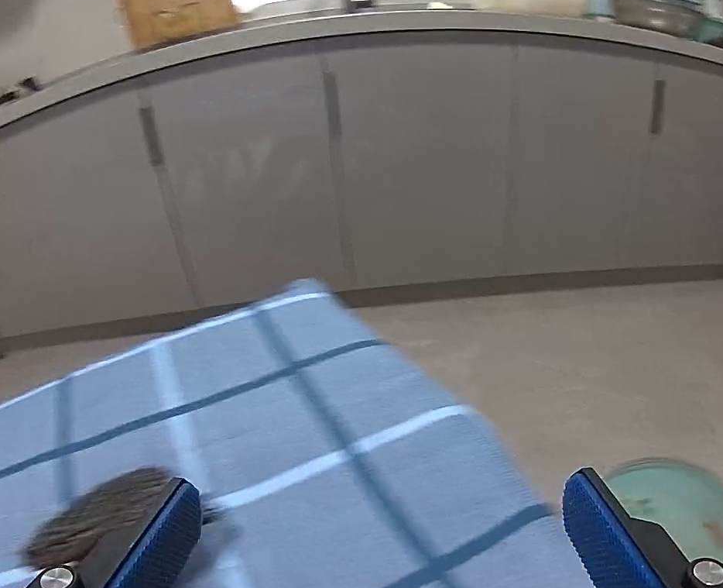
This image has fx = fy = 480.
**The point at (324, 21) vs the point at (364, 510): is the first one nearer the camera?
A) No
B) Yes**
A

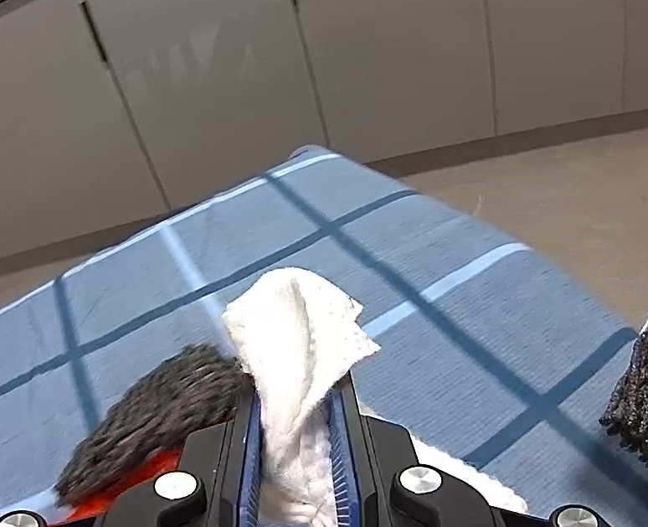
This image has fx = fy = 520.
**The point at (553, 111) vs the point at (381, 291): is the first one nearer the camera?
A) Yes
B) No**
B

